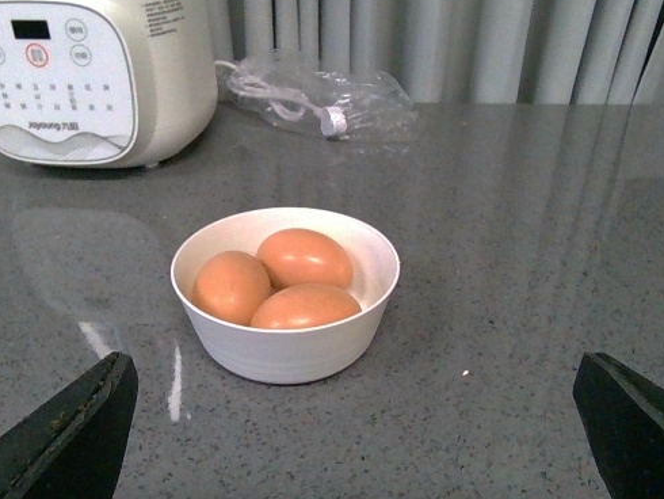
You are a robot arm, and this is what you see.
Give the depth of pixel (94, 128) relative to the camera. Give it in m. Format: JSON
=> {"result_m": 0.43}
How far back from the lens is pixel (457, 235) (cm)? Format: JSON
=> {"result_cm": 40}
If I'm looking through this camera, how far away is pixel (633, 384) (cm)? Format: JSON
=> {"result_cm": 9}
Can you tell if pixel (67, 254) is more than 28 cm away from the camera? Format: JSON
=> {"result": true}
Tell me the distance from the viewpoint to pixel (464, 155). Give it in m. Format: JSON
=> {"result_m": 0.54}
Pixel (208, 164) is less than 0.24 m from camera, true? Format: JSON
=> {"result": false}
